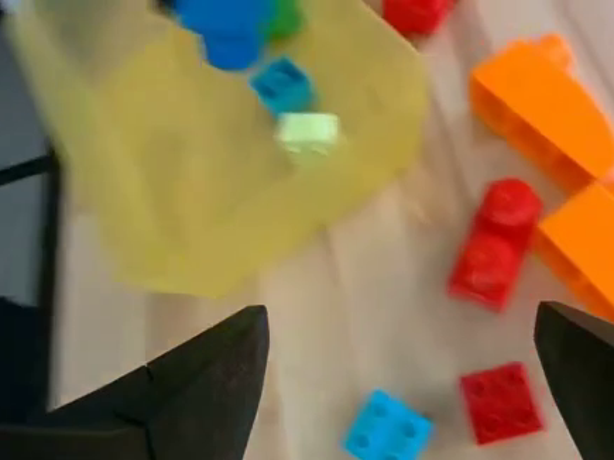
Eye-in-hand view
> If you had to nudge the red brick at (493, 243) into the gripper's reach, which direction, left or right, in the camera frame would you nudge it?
left
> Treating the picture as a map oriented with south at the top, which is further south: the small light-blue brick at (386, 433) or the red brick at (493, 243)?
the red brick
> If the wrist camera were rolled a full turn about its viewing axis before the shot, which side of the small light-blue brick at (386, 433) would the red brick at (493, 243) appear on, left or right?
right
